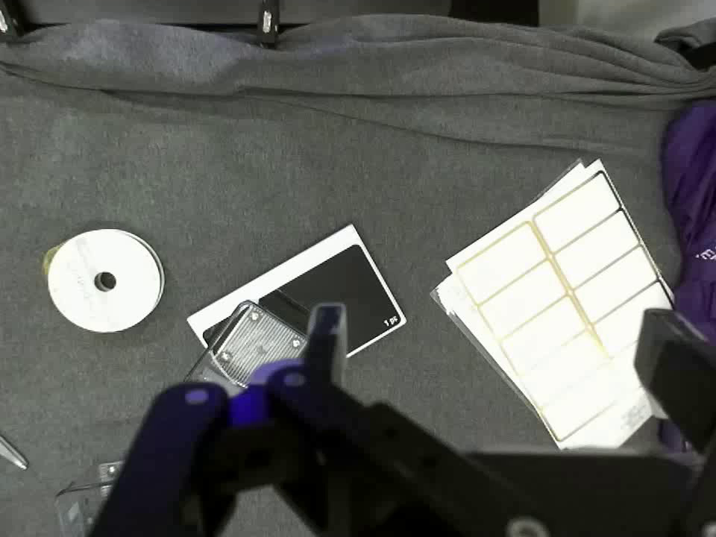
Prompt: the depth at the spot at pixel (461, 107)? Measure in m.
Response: 0.590 meters

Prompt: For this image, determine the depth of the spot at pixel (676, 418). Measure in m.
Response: 0.134 meters

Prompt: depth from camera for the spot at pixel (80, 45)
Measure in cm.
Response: 52.5 centimeters

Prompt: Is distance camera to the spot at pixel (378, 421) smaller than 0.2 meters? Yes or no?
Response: yes

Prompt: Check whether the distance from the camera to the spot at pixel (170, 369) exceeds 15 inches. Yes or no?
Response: yes

